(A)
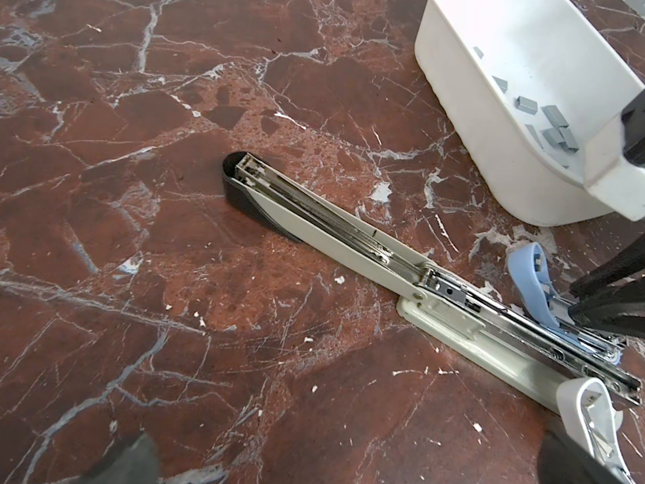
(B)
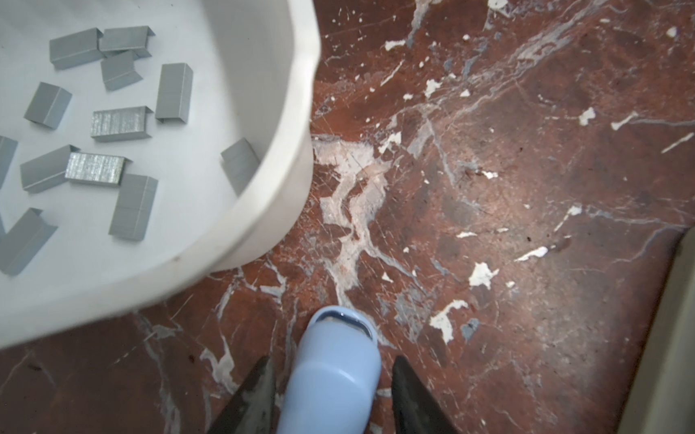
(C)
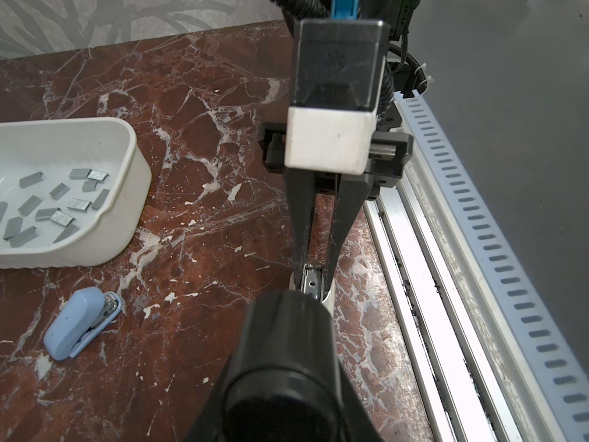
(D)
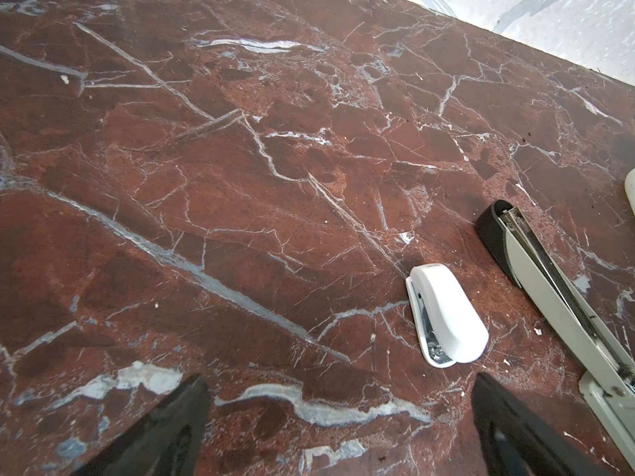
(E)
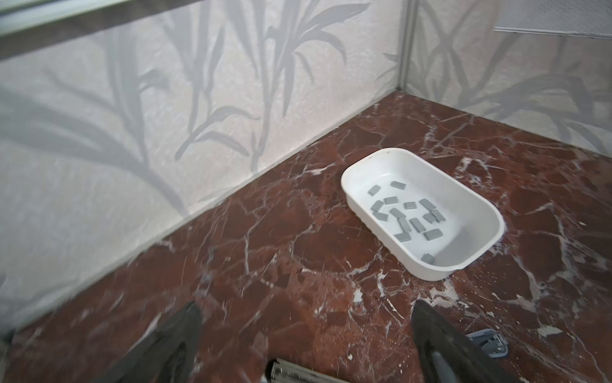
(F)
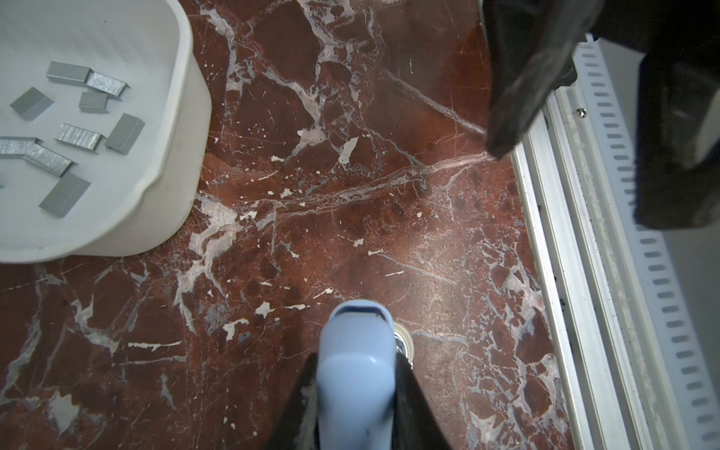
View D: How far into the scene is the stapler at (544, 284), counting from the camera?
19 centimetres
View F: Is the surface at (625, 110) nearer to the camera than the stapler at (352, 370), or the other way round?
The stapler at (352, 370)
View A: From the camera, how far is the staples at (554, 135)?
35 centimetres
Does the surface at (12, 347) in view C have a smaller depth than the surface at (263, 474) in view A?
No
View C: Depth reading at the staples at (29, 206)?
30 centimetres
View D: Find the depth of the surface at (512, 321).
20 centimetres
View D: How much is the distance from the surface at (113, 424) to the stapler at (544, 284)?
28 centimetres
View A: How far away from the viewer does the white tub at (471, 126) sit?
31 centimetres
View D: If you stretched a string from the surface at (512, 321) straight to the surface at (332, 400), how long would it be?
15 centimetres
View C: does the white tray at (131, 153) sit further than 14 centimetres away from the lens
Yes
